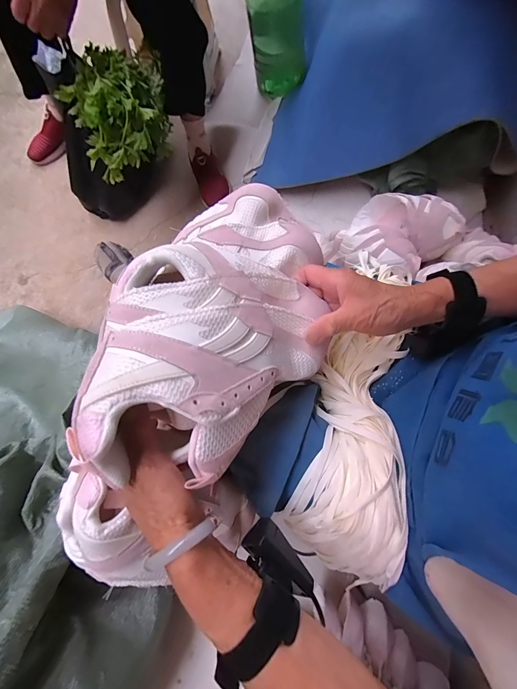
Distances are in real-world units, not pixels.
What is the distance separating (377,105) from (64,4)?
38.68 inches

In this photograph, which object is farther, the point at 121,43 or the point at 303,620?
the point at 121,43

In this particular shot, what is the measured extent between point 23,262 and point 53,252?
8.4cm

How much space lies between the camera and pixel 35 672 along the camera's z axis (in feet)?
1.277

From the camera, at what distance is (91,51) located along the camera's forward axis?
0.596 metres

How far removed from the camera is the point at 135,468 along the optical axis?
23.3cm

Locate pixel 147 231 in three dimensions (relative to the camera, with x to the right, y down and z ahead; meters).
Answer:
(-0.329, -0.335, 0.906)

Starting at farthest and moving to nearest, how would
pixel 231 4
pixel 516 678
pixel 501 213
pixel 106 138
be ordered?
1. pixel 231 4
2. pixel 501 213
3. pixel 106 138
4. pixel 516 678

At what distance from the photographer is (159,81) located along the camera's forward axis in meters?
0.673

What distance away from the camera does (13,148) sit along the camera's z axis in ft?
3.354

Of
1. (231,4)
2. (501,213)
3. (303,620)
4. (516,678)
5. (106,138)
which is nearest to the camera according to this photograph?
(516,678)

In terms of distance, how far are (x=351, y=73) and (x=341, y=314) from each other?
1160 mm

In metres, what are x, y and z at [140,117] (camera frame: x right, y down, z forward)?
(-0.241, -0.467, 0.629)

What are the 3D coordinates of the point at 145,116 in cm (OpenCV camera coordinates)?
(-22.8, -46.0, 61.9)

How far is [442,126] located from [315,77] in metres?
0.484

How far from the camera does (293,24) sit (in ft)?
2.928

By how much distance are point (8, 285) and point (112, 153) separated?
49.0cm

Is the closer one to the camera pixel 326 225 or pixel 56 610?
pixel 56 610

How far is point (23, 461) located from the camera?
54.3cm

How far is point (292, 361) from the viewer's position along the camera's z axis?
0.310 metres

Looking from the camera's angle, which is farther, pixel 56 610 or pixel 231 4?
pixel 231 4

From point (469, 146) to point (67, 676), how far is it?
122.3 cm

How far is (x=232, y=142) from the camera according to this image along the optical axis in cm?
92.3
